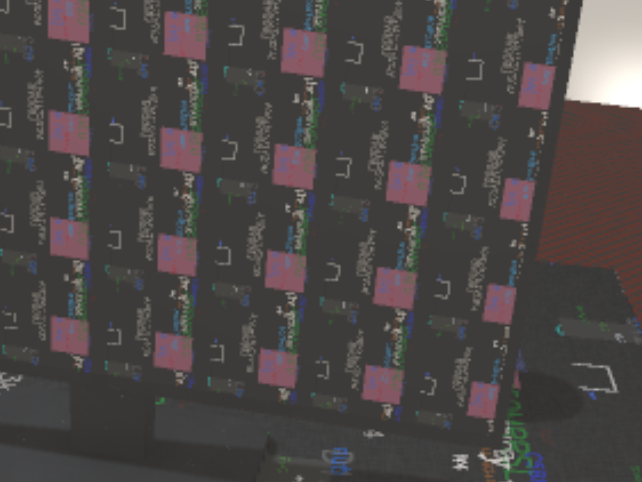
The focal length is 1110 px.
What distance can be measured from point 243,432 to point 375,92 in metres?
0.319

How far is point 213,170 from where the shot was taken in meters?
0.717

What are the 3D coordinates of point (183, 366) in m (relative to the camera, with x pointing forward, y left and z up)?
(0.775, 0.094, -0.087)

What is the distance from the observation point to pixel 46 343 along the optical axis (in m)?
0.787

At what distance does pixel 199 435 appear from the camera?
0.860 m

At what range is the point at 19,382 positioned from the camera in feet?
3.052

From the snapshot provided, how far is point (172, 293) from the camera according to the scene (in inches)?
29.74

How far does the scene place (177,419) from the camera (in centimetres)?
87.9

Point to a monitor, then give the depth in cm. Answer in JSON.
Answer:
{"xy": [119, 151], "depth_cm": 72.4}

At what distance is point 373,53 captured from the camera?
2.201 feet

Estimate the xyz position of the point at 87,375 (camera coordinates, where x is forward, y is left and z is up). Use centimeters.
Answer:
(79.2, 16.3, -9.5)

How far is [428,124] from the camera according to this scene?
2.234ft
